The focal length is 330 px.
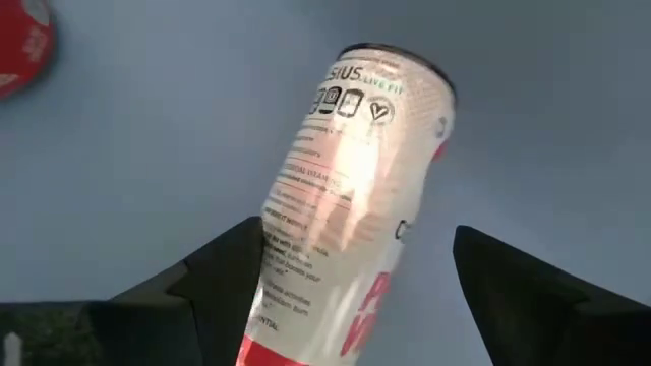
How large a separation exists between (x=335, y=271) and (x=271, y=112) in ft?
0.282

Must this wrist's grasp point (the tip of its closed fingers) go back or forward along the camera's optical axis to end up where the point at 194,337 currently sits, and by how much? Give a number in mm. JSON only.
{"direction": "back", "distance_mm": 47}

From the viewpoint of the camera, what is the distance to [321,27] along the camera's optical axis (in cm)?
15.8

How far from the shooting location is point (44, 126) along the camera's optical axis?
0.138 m

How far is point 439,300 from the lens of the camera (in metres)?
0.160

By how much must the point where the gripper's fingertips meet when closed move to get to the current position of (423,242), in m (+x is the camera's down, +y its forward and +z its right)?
(0.009, 0.051, 0.036)

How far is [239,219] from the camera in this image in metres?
0.149

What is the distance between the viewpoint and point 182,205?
0.477 ft

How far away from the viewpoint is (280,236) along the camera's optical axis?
0.335 feet

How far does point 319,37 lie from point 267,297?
12.0cm

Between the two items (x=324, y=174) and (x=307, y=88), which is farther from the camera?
(x=307, y=88)

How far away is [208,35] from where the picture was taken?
5.89 inches

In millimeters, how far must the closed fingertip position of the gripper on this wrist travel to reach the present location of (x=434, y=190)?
70

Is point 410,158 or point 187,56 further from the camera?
point 187,56

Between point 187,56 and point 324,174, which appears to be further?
point 187,56

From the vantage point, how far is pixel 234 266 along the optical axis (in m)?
0.081

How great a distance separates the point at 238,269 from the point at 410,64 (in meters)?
0.078

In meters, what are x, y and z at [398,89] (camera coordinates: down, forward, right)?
(-0.029, 0.101, 0.021)

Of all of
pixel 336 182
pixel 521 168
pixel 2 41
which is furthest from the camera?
pixel 521 168

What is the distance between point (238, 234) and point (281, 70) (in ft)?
0.304

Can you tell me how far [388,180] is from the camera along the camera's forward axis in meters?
0.101

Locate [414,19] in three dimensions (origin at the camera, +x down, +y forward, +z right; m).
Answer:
(-0.083, 0.165, 0.043)

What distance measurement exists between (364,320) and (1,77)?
0.169 meters

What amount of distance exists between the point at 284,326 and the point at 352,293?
22 millimetres

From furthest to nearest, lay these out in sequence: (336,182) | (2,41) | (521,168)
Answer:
(521,168) → (2,41) → (336,182)

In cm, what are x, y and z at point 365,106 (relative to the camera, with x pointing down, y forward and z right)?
(-2.4, 10.1, 1.1)

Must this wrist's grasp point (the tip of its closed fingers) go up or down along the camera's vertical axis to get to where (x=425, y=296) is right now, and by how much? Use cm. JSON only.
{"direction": "down", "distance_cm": 3.5}
